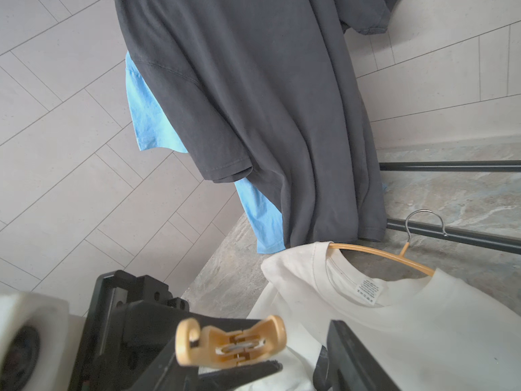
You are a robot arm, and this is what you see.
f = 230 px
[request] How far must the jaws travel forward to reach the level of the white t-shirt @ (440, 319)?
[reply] I'd say 10.6 centimeters.
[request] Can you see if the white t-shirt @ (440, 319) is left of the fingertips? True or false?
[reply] false
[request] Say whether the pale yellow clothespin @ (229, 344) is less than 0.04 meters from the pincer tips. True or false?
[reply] true
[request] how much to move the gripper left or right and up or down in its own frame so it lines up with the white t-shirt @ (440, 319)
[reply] The gripper should go 19.2 centimeters to the right and 13.0 centimeters down.
